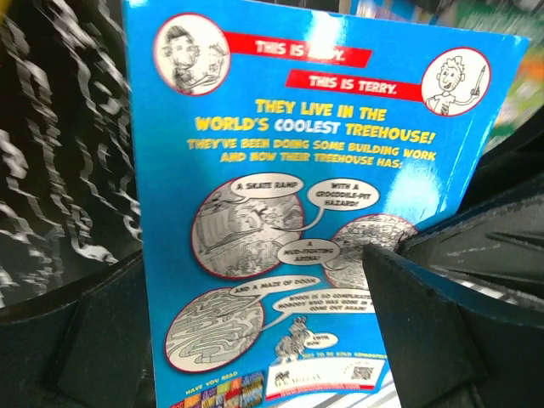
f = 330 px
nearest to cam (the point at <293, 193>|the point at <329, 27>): point at <329, 27>
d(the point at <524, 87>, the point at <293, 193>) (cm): 46
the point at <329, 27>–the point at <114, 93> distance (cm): 32
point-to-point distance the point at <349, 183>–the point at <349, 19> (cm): 5
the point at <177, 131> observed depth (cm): 10
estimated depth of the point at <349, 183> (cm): 12
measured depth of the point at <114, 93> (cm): 35
